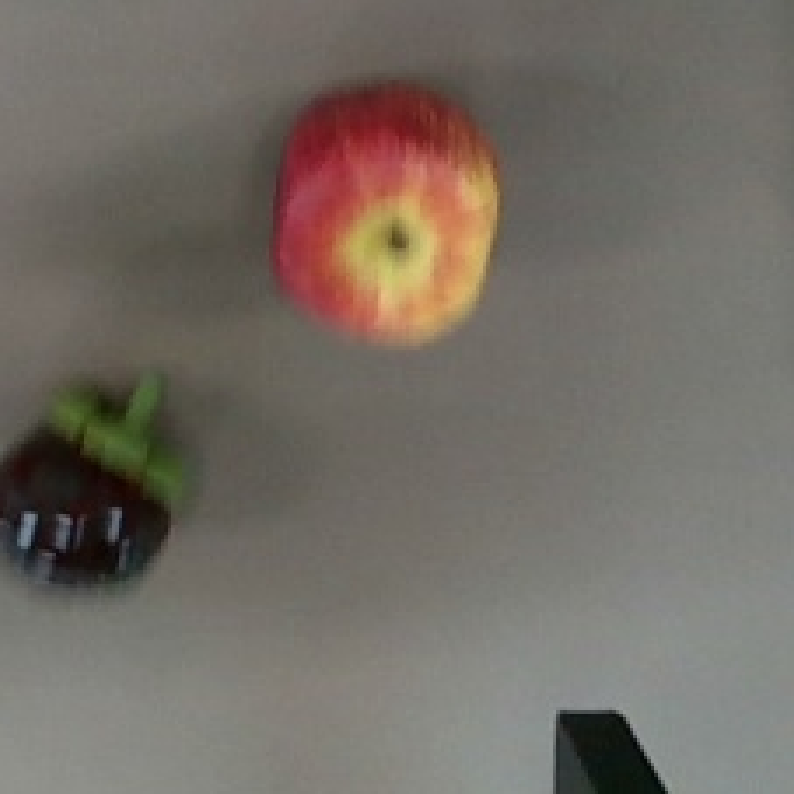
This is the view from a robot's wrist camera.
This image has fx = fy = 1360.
The breadth of the apple at (390,187) is about 6.1 cm.
Between the dark purple fruit and the apple at (390,187), the one more in the foreground is the apple.
